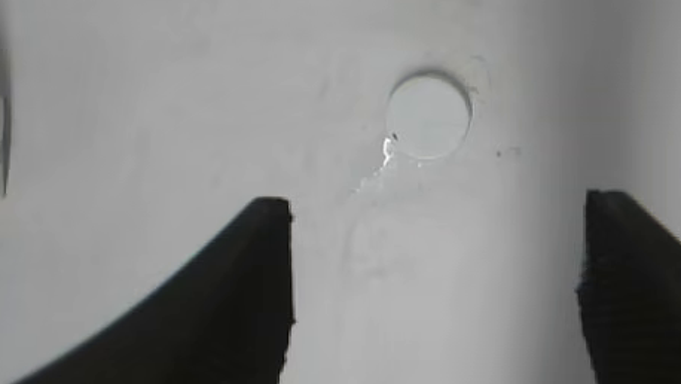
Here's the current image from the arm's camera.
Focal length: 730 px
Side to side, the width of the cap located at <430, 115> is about 0.038 meters.
